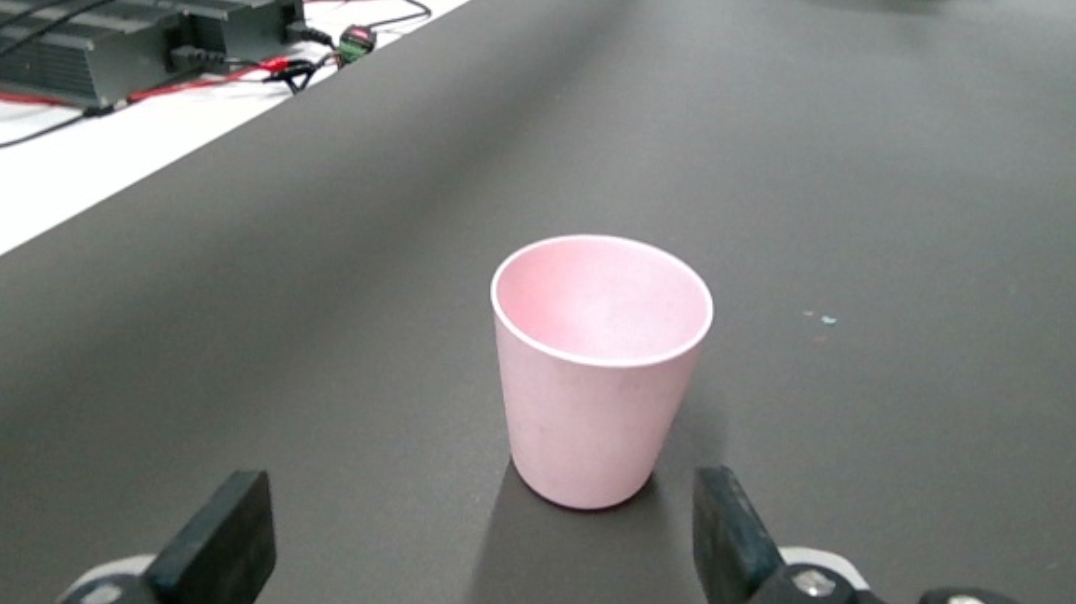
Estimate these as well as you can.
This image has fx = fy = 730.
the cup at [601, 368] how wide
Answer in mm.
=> It's about 64 mm across.
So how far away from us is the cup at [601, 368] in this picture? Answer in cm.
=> Looks like 22.0 cm.
